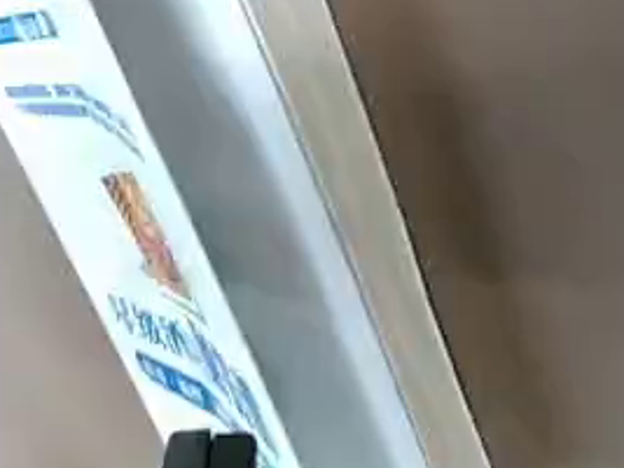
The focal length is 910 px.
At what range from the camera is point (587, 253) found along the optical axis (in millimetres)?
210

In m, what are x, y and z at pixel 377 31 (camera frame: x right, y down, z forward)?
(0.016, -0.049, 0.214)

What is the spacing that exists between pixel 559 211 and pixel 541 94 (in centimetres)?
3.0

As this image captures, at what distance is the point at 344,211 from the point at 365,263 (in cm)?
1.7

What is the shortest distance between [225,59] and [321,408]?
0.11 m

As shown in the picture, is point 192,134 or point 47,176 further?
point 47,176

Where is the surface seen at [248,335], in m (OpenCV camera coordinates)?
(-0.018, 0.028, 0.256)

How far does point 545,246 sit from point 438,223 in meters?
0.03

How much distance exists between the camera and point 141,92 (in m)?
0.23

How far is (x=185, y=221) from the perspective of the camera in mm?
245

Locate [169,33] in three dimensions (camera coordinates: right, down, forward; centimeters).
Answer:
(-3.4, -4.8, 21.2)

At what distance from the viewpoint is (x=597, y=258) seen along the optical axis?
0.21 metres

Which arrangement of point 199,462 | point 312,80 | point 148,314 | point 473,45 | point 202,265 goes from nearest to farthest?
1. point 199,462
2. point 473,45
3. point 312,80
4. point 202,265
5. point 148,314

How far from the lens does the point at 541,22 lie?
0.18 metres

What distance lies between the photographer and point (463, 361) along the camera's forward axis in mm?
262

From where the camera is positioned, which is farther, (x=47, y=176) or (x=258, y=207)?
(x=47, y=176)

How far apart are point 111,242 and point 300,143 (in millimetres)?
102

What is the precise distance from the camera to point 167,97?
0.732ft

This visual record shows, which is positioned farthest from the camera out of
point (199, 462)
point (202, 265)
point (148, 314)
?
point (148, 314)

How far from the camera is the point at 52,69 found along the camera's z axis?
25.5cm

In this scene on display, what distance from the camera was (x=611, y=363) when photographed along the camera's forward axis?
0.738 ft

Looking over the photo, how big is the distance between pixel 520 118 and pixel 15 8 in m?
0.14

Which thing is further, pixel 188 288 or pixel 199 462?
pixel 188 288
